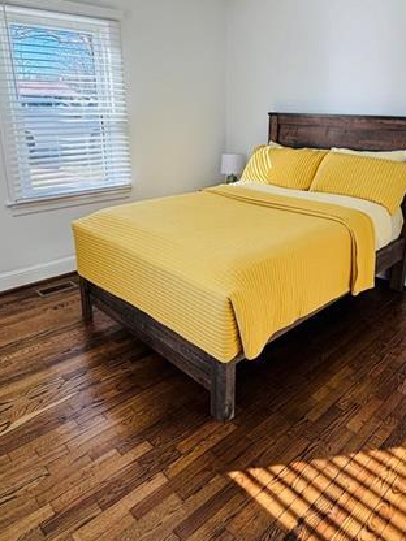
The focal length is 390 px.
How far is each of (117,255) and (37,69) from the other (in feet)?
5.86

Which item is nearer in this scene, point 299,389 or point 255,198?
point 299,389

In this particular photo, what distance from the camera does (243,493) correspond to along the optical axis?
1.63 metres

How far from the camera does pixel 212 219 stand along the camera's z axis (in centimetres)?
246

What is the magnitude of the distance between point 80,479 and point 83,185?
2.44 metres

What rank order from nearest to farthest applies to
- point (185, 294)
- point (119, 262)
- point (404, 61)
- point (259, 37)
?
1. point (185, 294)
2. point (119, 262)
3. point (404, 61)
4. point (259, 37)

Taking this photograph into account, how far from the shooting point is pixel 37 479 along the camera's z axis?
5.69 ft

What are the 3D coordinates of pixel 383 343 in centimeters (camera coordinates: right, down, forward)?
(116, 45, 251)

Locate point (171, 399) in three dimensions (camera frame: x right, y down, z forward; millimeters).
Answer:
(-154, 643, 2117)

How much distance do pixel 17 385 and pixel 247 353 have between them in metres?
1.30

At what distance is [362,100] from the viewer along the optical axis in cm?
314

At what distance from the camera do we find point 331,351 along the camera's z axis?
2461mm

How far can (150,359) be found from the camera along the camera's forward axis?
2433mm

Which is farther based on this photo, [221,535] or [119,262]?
[119,262]

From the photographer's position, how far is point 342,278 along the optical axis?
2349mm

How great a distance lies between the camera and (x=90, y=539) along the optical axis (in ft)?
4.95

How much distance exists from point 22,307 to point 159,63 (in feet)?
8.15

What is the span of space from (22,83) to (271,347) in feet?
8.61

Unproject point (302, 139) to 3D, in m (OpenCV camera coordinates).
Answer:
(0.95, -1.25, 3.55)

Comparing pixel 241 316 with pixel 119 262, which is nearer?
pixel 241 316

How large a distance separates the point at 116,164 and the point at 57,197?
616mm

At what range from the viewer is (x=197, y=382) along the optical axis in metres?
2.21

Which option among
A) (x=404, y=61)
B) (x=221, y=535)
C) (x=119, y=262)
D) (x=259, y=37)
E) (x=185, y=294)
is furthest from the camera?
(x=259, y=37)
